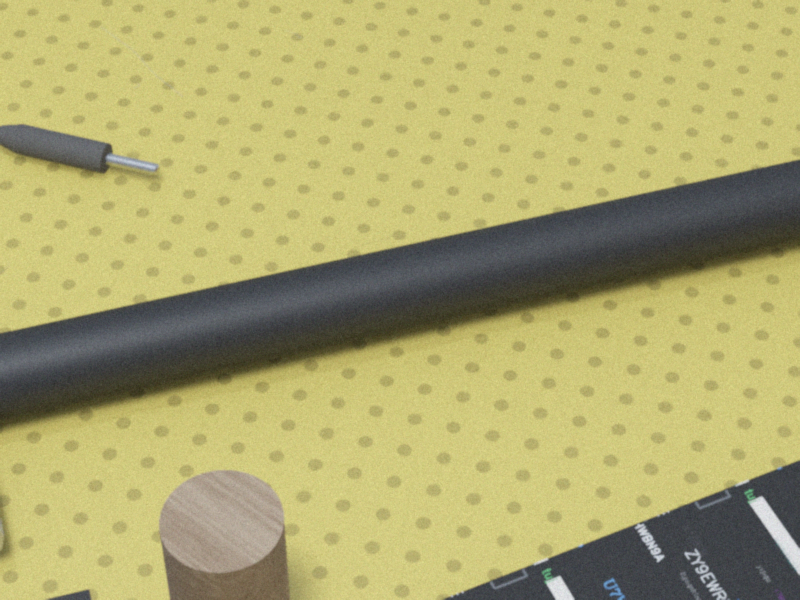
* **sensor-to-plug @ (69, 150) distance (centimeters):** 65
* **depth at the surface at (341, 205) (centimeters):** 65
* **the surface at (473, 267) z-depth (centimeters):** 60
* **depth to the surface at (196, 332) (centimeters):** 59
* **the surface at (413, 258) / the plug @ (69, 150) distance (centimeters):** 13
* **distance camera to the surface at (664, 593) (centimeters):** 53
